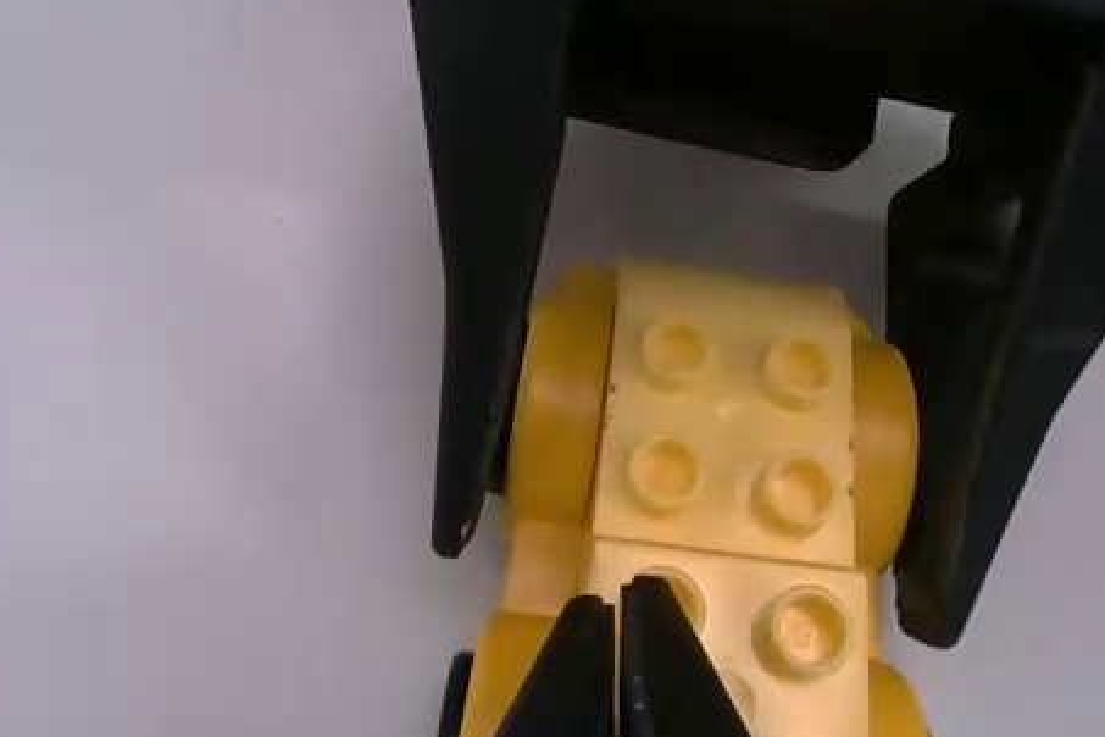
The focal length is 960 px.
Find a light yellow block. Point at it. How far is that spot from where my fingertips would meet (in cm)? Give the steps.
Where the fingertips would meet: at (621, 640), depth: about 9.5 cm
Light yellow block: at (728, 425), depth: about 11.8 cm
Ahead = object depth - fingertip depth = 11.8 - 9.5 = 2.3 cm
Right of the fingertips: about 1.3 cm
Down from the fingertips: about -1.8 cm
Total distance = sqrt(ahead^2 + right^2 + down^2) = sqrt(2.3^2 + 1.3^2 + (-1.8)^2) = 3.2 cm
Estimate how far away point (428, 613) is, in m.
0.140
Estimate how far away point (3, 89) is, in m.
0.175
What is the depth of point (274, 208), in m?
0.169
